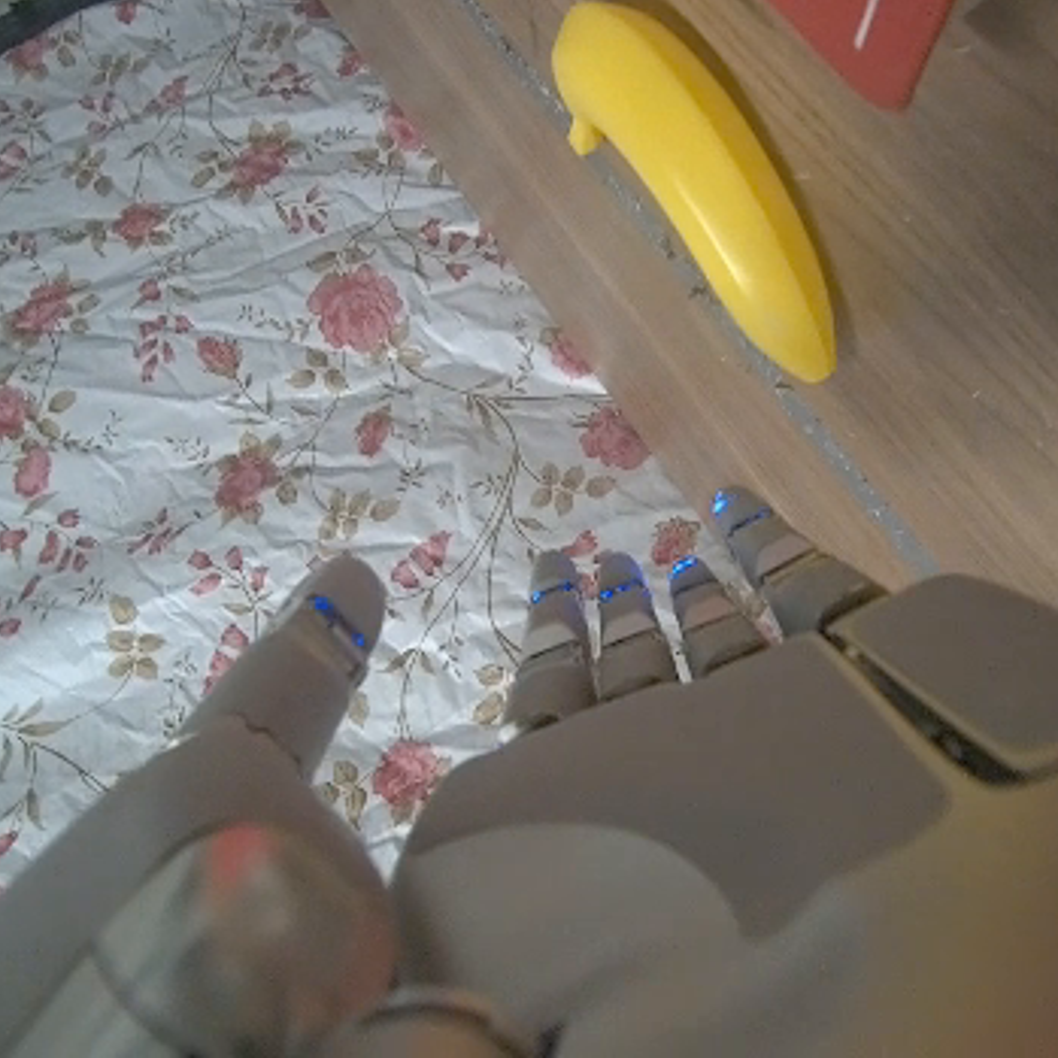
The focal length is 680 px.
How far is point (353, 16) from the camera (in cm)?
62.7
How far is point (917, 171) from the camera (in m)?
0.173
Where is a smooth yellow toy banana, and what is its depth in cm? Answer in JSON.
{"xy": [647, 101], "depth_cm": 22.1}
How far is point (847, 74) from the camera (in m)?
0.127
